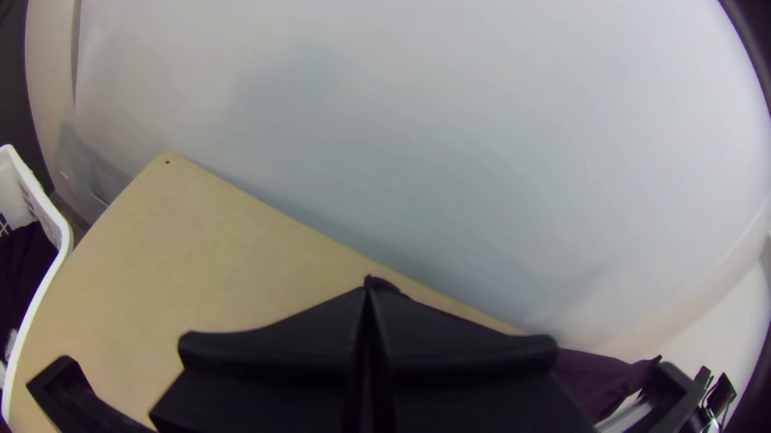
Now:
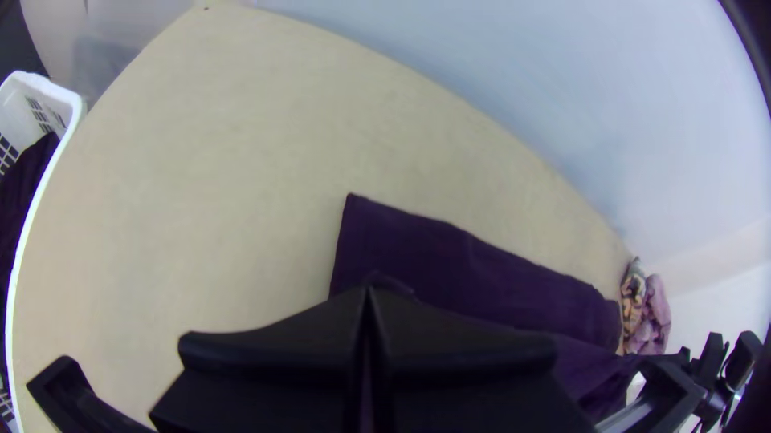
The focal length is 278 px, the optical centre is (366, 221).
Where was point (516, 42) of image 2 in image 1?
[422, 214]
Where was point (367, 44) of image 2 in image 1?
[298, 217]
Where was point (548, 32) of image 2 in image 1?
[450, 202]
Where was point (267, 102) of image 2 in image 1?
[214, 279]
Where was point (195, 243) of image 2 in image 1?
[167, 380]
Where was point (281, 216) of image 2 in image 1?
hidden
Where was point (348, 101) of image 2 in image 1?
[275, 280]
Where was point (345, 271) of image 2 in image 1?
hidden
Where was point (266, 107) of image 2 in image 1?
[214, 283]
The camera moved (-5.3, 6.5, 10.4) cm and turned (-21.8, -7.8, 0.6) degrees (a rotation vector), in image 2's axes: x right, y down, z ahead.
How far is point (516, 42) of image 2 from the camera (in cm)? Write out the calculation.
Same point in image 1: (422, 214)
Lens distortion: too large to triangulate
Depth ≈ 25.7 cm
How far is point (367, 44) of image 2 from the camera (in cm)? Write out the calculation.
Same point in image 1: (298, 217)
Lens distortion: too large to triangulate
Depth ≈ 32.0 cm
